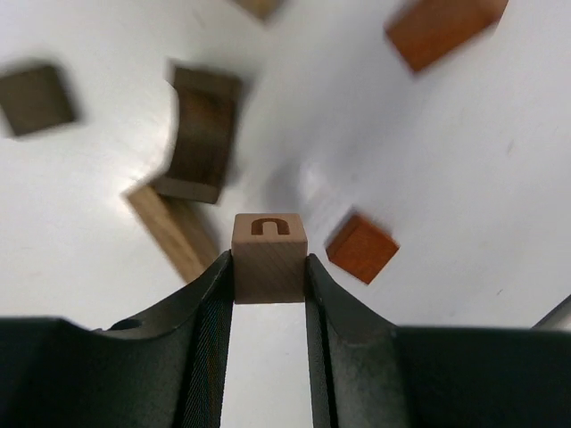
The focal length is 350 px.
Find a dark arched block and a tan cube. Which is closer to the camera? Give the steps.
Dark arched block: pixel (202, 134), depth: about 16.9 cm
Tan cube: pixel (268, 250), depth: about 13.5 cm
Compare the depths: 13.5 < 16.9
Answer: tan cube
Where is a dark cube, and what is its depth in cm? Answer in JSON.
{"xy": [35, 99], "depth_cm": 16.1}
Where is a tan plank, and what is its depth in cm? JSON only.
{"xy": [174, 234], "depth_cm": 17.1}
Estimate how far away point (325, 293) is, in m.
0.101
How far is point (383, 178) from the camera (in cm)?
19.8
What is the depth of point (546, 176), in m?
0.202
